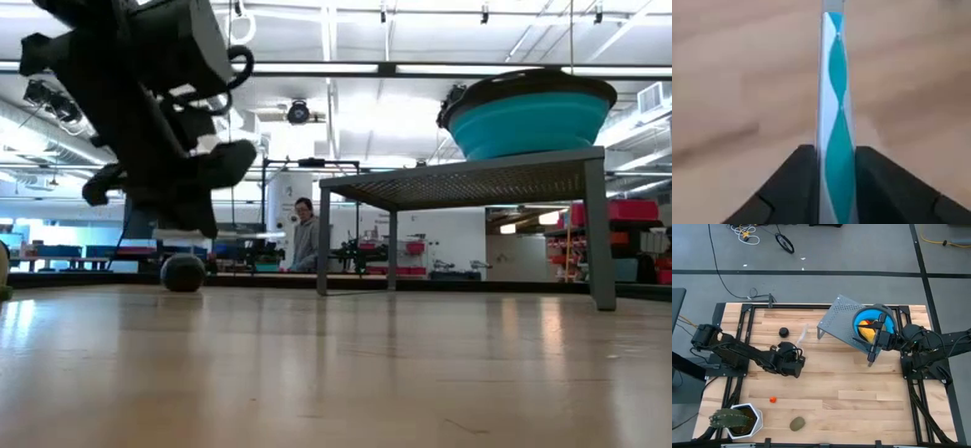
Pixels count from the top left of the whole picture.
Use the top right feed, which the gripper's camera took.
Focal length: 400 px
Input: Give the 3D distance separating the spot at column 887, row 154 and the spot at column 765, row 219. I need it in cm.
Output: Measured point to point, the spot at column 887, row 154 and the spot at column 765, row 219 are 12.2 cm apart.
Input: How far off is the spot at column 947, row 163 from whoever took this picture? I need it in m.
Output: The camera is separated from the spot at column 947, row 163 by 0.182 m.
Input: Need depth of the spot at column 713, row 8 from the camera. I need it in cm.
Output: Measured from the camera, the spot at column 713, row 8 is 20.9 cm away.
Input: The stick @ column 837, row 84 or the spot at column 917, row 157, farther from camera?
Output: Out of the stick @ column 837, row 84 and the spot at column 917, row 157, the one further from the camera is the spot at column 917, row 157.
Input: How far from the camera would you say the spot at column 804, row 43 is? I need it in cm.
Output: The distance between the lens and the spot at column 804, row 43 is 20.5 cm.
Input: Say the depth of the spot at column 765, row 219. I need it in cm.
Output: The camera is separated from the spot at column 765, row 219 by 6.5 cm.
